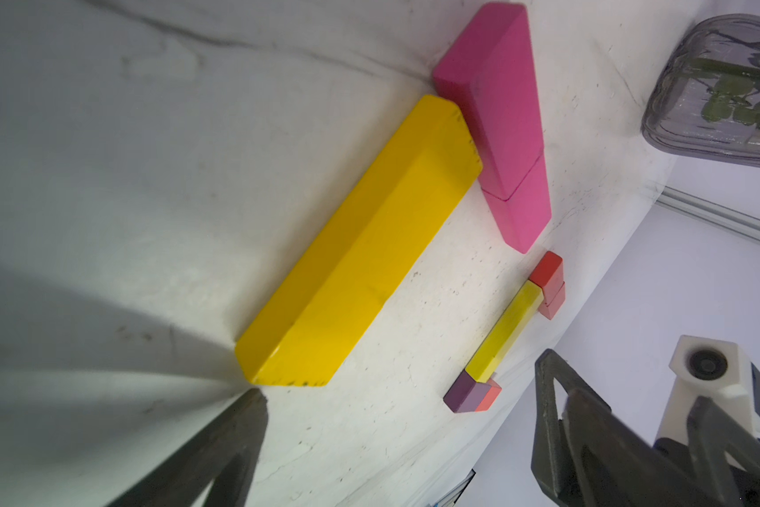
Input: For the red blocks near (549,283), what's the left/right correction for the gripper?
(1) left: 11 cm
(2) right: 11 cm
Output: (2) right: 11 cm
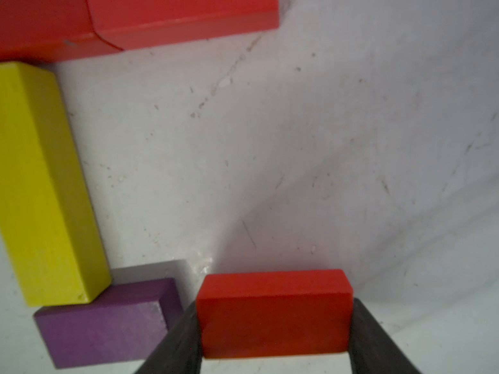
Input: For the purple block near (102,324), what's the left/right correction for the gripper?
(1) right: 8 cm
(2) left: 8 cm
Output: (2) left: 8 cm
